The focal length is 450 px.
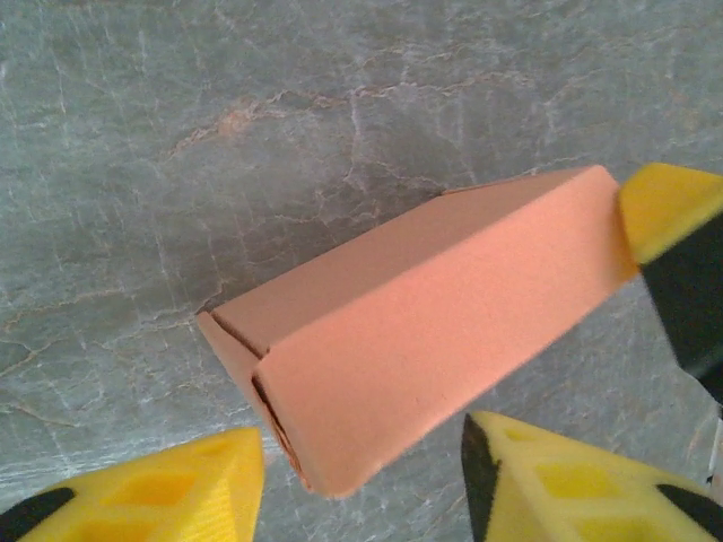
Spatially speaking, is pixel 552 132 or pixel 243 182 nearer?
pixel 243 182

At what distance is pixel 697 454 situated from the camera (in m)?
0.48

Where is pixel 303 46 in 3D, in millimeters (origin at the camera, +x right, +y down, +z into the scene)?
(-25, -105, 206)

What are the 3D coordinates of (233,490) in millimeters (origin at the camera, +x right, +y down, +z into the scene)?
(-21, 37, 74)

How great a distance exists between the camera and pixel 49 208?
16.9 centimetres

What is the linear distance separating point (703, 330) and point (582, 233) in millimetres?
46

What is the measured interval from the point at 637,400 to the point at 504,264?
1.169 feet

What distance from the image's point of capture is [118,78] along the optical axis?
0.17 m

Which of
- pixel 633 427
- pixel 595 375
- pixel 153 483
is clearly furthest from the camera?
pixel 633 427

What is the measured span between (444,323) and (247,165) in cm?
12.2

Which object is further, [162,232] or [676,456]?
[676,456]

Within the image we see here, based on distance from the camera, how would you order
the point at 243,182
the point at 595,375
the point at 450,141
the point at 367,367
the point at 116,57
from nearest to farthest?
the point at 367,367 < the point at 116,57 < the point at 243,182 < the point at 450,141 < the point at 595,375

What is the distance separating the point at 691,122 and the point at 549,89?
18.4 centimetres

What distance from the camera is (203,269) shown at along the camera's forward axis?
0.20 m

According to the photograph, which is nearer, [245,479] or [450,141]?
[245,479]

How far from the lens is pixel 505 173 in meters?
0.28

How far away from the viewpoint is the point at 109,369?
0.19 meters

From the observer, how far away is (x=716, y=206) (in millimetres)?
127

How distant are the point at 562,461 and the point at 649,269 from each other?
0.311 feet

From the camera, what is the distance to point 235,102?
0.20 metres

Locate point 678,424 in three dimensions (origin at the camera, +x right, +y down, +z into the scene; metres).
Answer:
(0.331, 0.156, 0.451)

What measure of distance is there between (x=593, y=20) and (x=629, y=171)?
115 mm

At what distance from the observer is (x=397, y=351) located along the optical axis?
0.12 meters
